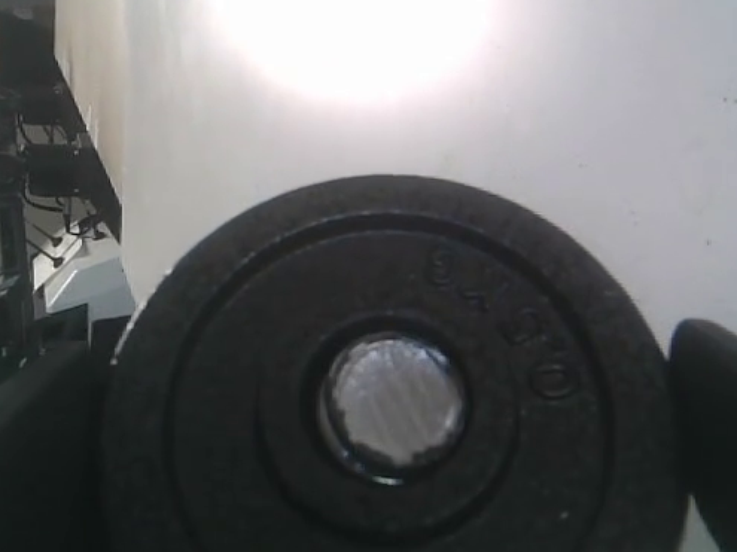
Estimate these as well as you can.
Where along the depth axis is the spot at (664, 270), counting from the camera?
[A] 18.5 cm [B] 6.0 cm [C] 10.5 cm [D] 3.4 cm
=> [A] 18.5 cm
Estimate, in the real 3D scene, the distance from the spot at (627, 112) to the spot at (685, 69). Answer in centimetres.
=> 2.0 cm.
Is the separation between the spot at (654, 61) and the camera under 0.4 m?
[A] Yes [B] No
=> [A] Yes
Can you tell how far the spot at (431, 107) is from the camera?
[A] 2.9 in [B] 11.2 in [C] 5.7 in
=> [B] 11.2 in
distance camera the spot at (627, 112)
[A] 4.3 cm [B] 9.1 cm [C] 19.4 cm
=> [C] 19.4 cm
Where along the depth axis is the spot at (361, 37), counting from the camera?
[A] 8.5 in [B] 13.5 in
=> [B] 13.5 in
